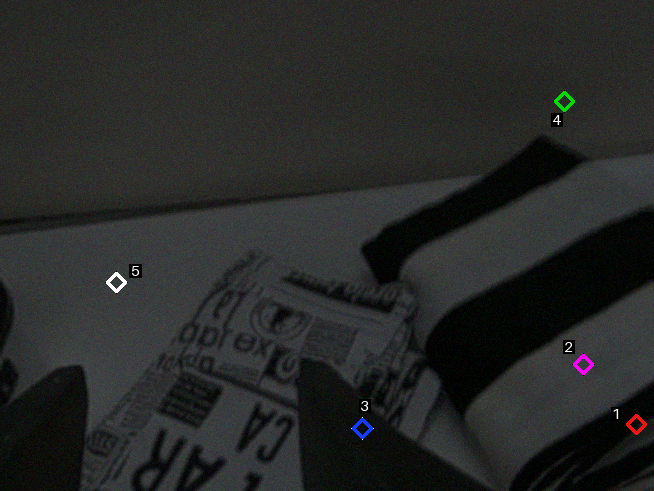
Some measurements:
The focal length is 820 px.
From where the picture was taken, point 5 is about 75.0cm away.
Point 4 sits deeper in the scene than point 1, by 20.9cm.
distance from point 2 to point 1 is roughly 4.7cm
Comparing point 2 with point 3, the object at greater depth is point 2.
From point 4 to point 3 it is 65.8cm.
